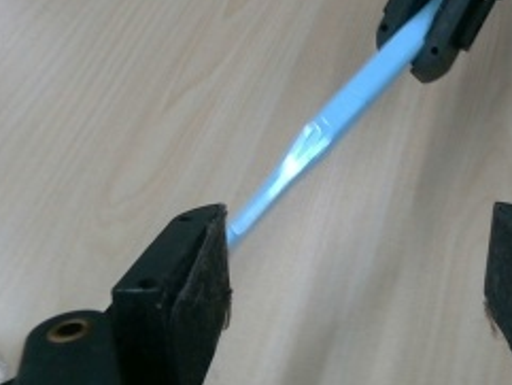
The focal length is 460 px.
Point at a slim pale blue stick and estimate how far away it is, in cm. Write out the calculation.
Position in the image: (364, 88)
Edge pixels: (334, 95), (358, 118)
Apparent span = √((358 - 334)² + (118 - 95)²) = 33 px
Real span ≈ 1.2 cm
Depth = focal length × real span / apparent span = 460 × 1.2 / 33 = 16.7 cm
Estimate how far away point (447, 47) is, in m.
0.175
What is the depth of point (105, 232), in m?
0.248
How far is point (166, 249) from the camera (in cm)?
7.9
